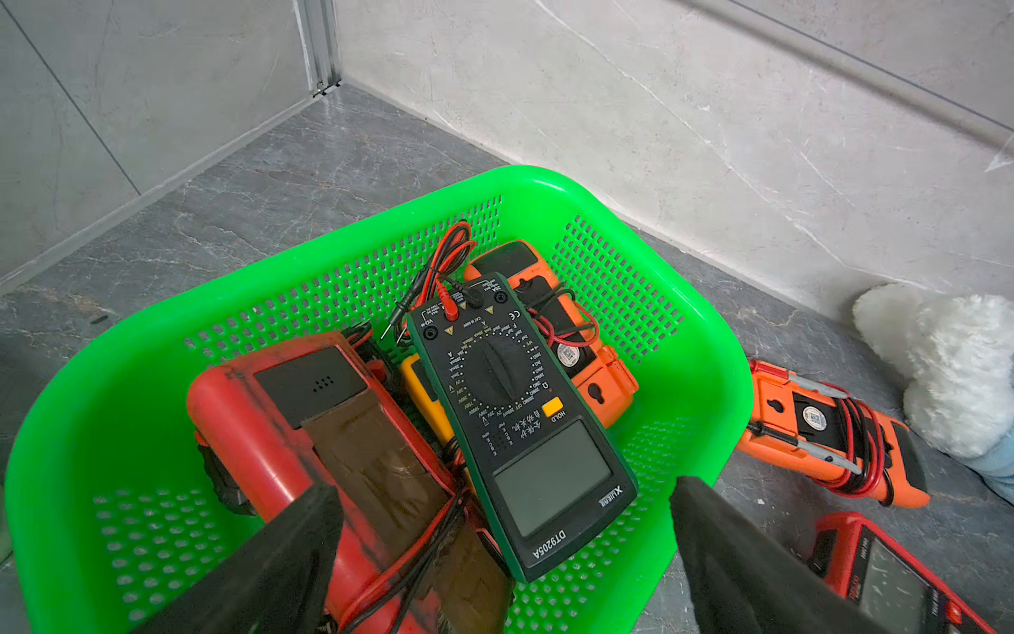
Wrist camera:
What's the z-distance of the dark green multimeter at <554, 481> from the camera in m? It's roughly 0.207 m from the lens.
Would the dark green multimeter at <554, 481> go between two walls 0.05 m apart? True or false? False.
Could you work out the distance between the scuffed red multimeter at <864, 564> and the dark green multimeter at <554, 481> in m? That's roughly 0.230 m.
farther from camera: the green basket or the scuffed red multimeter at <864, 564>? The scuffed red multimeter, it's more distant.
